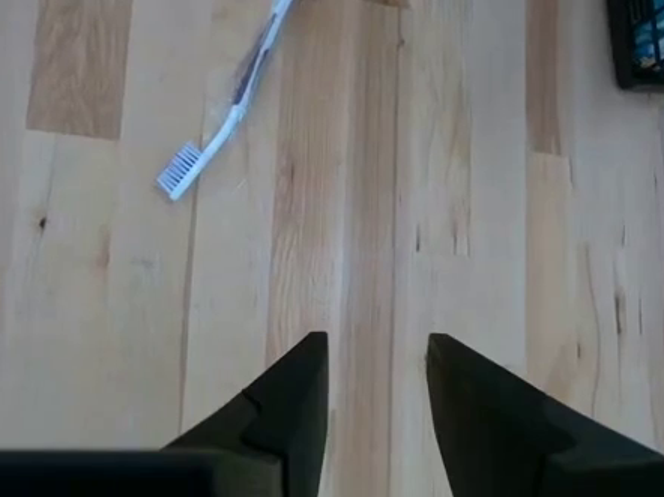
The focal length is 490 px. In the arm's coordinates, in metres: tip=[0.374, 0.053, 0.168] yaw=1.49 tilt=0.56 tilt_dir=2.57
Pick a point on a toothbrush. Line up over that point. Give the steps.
Toothbrush: pixel (184, 170)
Spot straight below the gripper: (263, 338)
Offset right in the image ≈ -0.047 m
Offset up in the image ≈ 0.092 m
Image right, in the arm's axes = (cos(yaw), sin(yaw)) = (cos(1.49), sin(1.49)) = (0.081, 0.997)
Image up, in the arm's axes = (-sin(yaw), cos(yaw)) = (-0.997, 0.081)
Move = offset right × image right + offset up × image up = -0.047 × (0.081, 0.997) + 0.092 × (-0.997, 0.081) = (-0.096, -0.039) m
New position = tip + move = (0.374, 0.053) + (-0.096, -0.039) = (0.278, 0.014) m
Length of the move = √((-0.096)² + (-0.039)²) = 0.104 m
Already lined up (within 0.02 m)? 0.104 ≥ 0.02, so no
